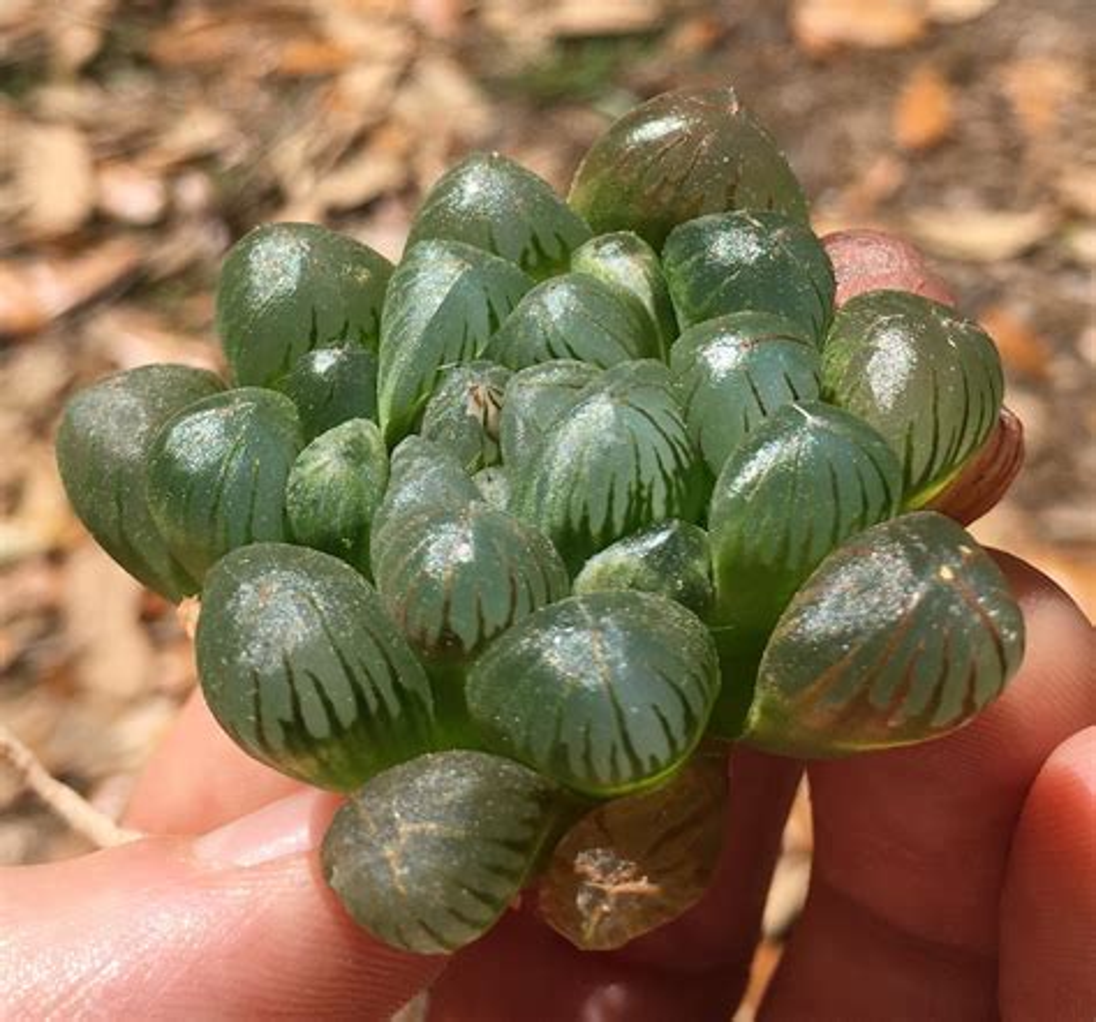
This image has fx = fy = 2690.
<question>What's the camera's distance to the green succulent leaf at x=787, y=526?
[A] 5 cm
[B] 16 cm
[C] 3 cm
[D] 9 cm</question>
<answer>B</answer>
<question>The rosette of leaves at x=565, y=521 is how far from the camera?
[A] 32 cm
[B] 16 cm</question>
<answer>B</answer>
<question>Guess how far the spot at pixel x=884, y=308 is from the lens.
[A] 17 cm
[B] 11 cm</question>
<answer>A</answer>
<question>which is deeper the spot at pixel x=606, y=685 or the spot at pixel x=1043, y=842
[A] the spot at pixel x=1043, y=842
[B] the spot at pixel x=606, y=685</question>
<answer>A</answer>
